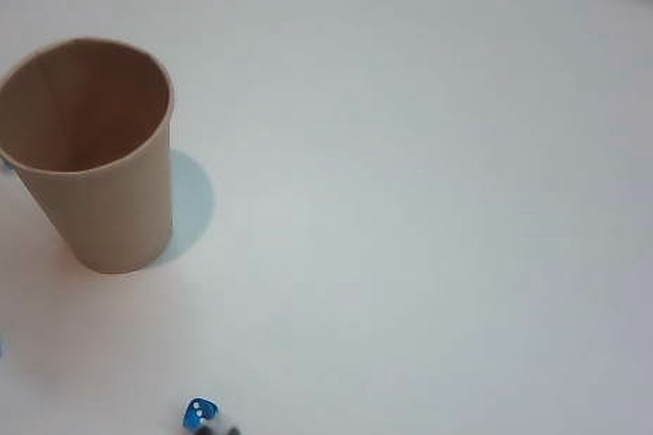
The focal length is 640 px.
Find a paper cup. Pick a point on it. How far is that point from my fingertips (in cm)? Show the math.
Where the fingertips would meet: pixel (217, 428), depth ≈ 9.6 cm
Paper cup: pixel (77, 116), depth ≈ 30.5 cm
Forward = object depth − fingertip depth = 30.5 − 9.6 = 20.9 cm
Right of the fingertips ≈ -8.6 cm
Down from the fingertips ≈ -6.7 cm
Straight-line distance = √(forward² + right² + down²) = √(20.9² + (-8.6)² + (-6.7)²) = 23.6 cm
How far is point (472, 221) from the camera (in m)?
0.341
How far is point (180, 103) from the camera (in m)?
0.389
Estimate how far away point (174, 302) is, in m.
0.309
